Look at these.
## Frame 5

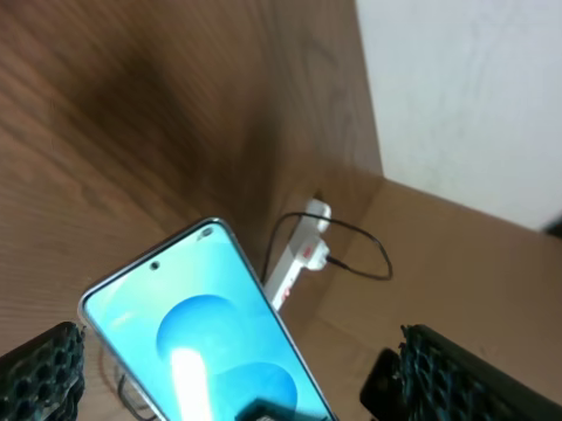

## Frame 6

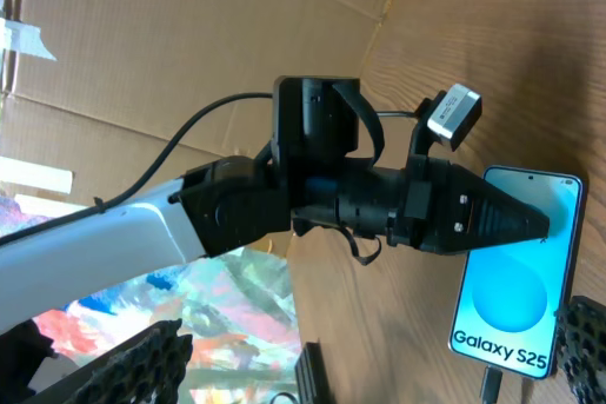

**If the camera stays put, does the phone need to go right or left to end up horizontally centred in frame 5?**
right

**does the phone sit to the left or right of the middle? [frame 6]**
right

